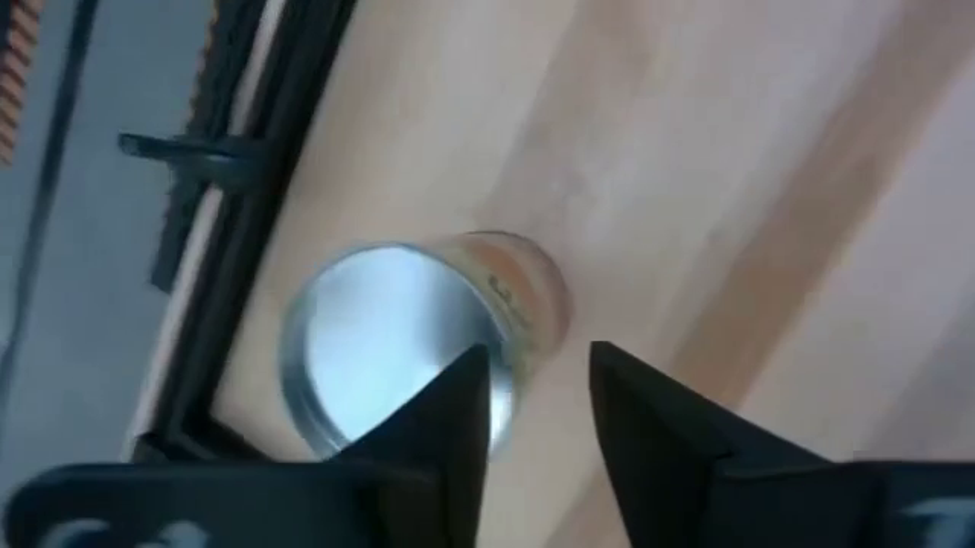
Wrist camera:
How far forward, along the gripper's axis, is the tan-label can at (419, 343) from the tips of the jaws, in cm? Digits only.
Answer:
1.4
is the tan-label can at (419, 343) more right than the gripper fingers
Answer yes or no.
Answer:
No.
